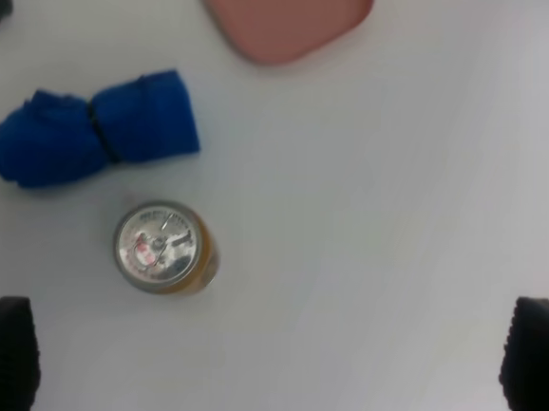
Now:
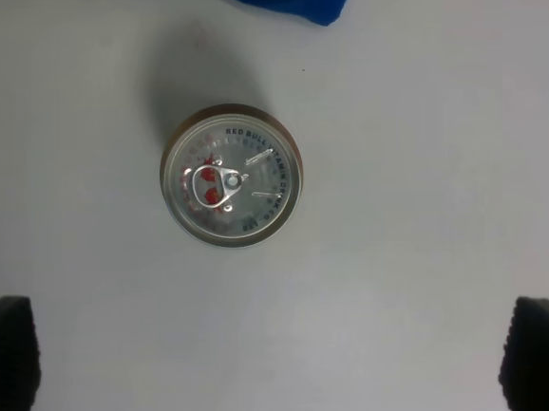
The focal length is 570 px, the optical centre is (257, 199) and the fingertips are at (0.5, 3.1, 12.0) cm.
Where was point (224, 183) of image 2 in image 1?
[153, 247]
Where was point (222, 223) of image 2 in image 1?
[162, 272]
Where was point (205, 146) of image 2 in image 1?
[133, 231]
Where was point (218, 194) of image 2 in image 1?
[153, 255]
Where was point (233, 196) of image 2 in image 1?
[162, 253]
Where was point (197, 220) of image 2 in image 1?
[146, 277]
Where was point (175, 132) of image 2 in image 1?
[115, 235]
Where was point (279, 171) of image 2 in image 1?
[183, 224]
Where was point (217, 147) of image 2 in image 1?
[139, 229]
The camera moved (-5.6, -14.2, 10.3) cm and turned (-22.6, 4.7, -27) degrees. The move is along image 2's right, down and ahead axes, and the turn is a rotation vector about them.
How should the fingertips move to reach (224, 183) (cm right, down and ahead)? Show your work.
Match in image 1: (153, 247)
Lens distortion: small
Corrected for the turn = (153, 247) rotated by (22.6, -4.7, 27) degrees = (141, -47)
Parallax in y = -47 - 183 = -230 px
Pixels from centre = -47 - 199 = -246 px
Depth = (focal length * move down - pixels from centre * move ahead) / parallax = (570 * (-14.2) - (-246) * 10.3) / (-230) = (-8094 - (-2533.8)) / (-230) = -5560.2 / (-230) = 24.2 cm
Right of the camera = (x - centre x) * depth / focal length = (224 - 257) * 24.2 / 570 = -1.4 cm
Down from the camera = (y - centre y) * depth / focal length = (183 - 199) * 24.2 / 570 = -0.7 cm
From the fingertips = (right, down, depth) - fingertips = (-1.4, -0.7, 24.2) - (0.5, 3.1, 12.0) = (-1.9, -3.8, 12.2) cm
Would closing now pinch that exact spot? no
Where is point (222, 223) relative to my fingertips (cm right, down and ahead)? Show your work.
Match in image 1: (162, 272)
Lens distortion: small
Corrected for the turn = (162, 272) rotated by (22.6, -4.7, 27) degrees = (139, -16)
Parallax in y = -16 - 223 = -239 px
Pixels from centre = -16 - 199 = -215 px
Depth = (focal length * move down - pixels from centre * move ahead) / parallax = (570 * (-14.2) - (-215) * 10.3) / (-239) = (-8094 - (-2214.5)) / (-239) = -5879.5 / (-239) = 24.6 cm
Right of the camera = (x - centre x) * depth / focal length = (222 - 257) * 24.6 / 570 = -1.5 cm
Down from the camera = (y - centre y) * depth / focal length = (223 - 199) * 24.6 / 570 = 1.0 cm
From the fingertips = (right, down, depth) - fingertips = (-1.5, 1.0, 24.6) - (0.5, 3.1, 12.0) = (-2.0, -2.1, 12.6) cm
Would closing now pinch that exact spot? no
